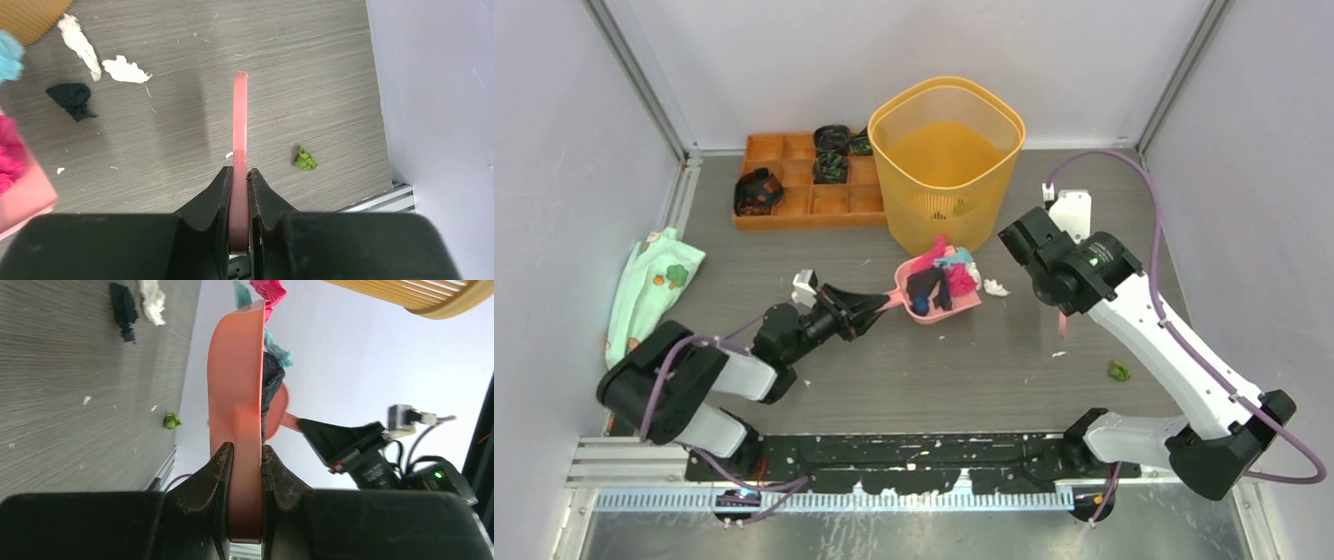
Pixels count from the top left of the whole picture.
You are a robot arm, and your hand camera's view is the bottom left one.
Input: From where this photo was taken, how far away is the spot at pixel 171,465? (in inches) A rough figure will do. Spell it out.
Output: thirty inches
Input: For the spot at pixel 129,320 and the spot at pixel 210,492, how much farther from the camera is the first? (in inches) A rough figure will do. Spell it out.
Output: seven inches
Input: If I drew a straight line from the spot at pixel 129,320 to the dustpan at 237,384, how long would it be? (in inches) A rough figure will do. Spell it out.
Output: seven inches
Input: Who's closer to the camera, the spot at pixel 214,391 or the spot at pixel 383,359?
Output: the spot at pixel 214,391
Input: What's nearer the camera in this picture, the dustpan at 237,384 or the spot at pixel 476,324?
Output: the dustpan at 237,384
